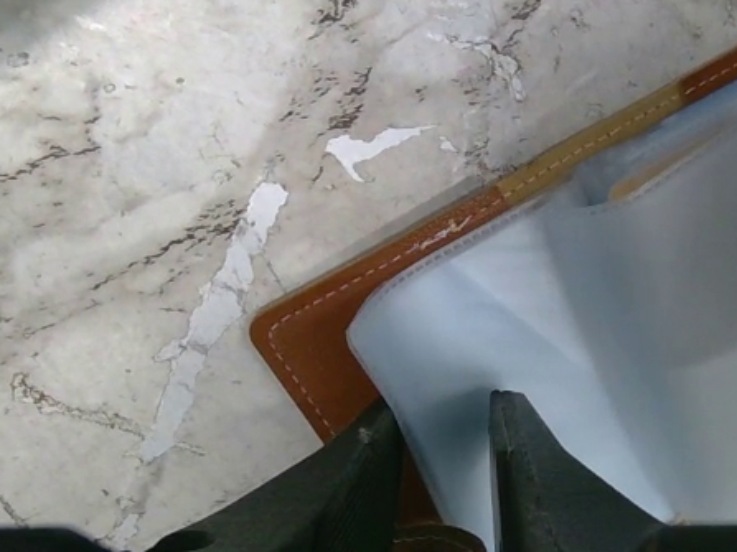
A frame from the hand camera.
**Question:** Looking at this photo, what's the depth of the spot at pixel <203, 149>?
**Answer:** 13.9 centimeters

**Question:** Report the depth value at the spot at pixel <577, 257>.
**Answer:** 14.8 centimeters

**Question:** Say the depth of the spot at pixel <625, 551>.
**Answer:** 6.5 centimeters

